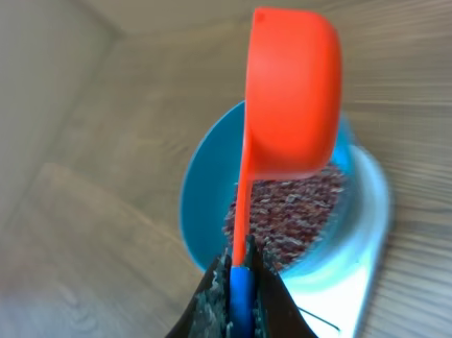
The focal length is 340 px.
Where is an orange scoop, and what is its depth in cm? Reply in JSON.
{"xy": [292, 80], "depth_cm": 10.0}
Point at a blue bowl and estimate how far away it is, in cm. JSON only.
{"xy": [211, 174], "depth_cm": 34.0}
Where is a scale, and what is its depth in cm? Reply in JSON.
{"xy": [330, 291], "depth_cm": 27.9}
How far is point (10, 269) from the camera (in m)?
0.70
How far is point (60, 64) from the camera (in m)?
0.86
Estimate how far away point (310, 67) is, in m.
0.10
